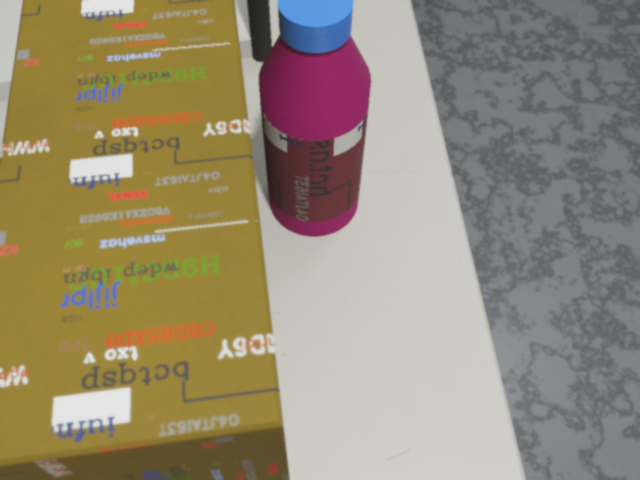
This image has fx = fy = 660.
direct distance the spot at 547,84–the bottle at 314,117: 139.8 centimetres
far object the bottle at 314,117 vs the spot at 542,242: the spot at 542,242
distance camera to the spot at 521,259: 128.4 centimetres
